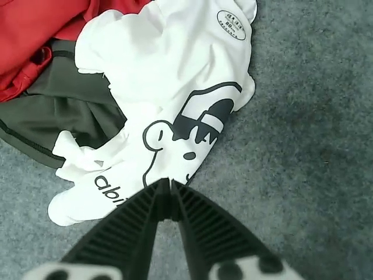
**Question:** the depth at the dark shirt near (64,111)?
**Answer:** 258 millimeters

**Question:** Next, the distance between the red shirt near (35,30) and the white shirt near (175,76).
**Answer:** 153 millimeters

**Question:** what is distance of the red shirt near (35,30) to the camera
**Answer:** 249 millimeters

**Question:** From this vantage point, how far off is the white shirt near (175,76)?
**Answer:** 200 millimeters

